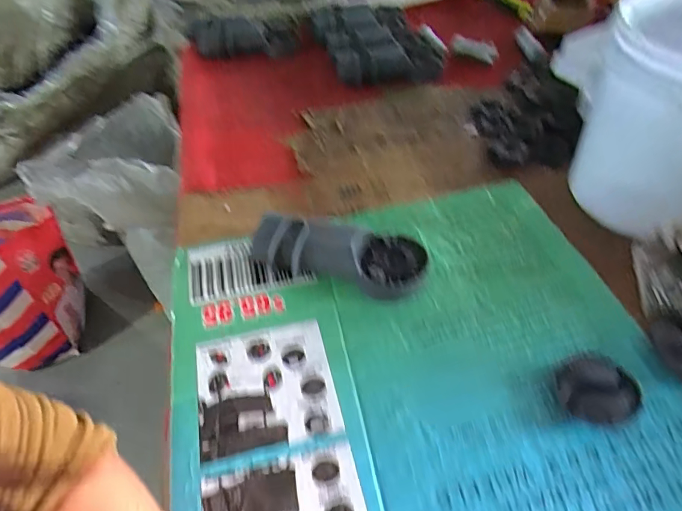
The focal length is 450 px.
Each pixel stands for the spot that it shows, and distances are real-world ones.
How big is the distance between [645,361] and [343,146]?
39.8cm

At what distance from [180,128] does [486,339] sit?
885mm

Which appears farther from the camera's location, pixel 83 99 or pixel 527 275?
pixel 83 99

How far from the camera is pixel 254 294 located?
1.349 feet

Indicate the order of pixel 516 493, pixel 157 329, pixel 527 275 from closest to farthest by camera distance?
1. pixel 516 493
2. pixel 527 275
3. pixel 157 329

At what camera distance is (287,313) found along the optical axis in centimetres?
40.4

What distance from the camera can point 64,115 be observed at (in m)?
0.884

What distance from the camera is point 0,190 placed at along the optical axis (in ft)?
5.297

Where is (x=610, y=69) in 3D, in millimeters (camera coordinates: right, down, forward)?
(258, -178, 427)

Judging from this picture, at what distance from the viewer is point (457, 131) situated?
577 millimetres

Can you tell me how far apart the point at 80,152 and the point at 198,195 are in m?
0.648

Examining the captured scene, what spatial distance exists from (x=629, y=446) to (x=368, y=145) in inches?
16.16

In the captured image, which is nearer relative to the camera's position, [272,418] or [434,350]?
[272,418]

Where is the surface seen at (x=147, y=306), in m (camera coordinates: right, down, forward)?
(-0.573, 0.152, 1.317)

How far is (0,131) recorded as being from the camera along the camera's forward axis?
0.895 m

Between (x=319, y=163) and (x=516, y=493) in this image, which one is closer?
(x=516, y=493)

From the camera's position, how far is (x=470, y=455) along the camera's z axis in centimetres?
31.0

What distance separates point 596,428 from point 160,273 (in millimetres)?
1050

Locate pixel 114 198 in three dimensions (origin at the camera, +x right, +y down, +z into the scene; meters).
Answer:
(-0.472, -0.120, 0.930)

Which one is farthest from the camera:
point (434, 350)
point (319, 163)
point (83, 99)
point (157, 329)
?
point (157, 329)

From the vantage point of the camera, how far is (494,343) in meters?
0.369

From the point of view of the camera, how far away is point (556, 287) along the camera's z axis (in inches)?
15.89

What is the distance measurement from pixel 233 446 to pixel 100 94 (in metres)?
0.867
